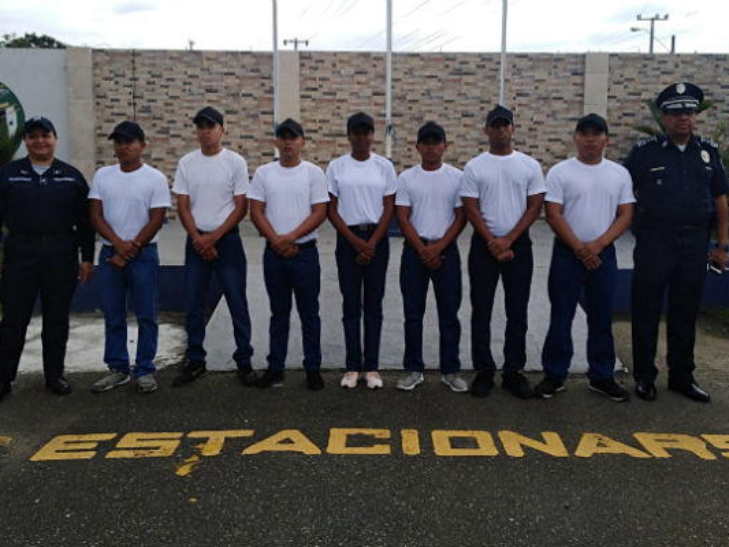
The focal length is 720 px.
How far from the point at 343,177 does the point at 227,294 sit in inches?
43.9

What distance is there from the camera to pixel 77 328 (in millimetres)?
6558

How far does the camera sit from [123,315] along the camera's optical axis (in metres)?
4.83

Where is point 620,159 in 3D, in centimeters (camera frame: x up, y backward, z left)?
(272, -1704, -608)

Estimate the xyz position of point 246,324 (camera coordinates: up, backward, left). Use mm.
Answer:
(-349, -4902, 800)

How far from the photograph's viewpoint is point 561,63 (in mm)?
16883

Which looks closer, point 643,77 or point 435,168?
point 435,168

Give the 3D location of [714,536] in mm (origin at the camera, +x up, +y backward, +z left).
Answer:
(-1054, -2867, -1402)

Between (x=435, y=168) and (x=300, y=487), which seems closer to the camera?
(x=300, y=487)

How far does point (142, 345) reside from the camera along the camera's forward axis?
4778 millimetres

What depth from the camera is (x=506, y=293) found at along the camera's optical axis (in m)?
4.67

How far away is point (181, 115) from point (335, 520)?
15141 millimetres

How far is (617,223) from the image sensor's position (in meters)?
4.48

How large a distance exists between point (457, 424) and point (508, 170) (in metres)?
1.60

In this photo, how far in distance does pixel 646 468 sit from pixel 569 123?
1469 centimetres

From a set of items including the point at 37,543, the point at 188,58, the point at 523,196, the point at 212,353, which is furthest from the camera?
the point at 188,58

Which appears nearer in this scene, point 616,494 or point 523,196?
point 616,494

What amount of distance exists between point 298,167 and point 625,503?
280 centimetres

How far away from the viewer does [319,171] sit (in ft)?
15.5

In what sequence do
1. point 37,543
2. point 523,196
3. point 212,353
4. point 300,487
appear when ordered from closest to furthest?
point 37,543
point 300,487
point 523,196
point 212,353

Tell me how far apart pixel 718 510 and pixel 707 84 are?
16.4 metres

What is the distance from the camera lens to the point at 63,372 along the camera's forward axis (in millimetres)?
5100

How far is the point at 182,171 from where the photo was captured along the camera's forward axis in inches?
187
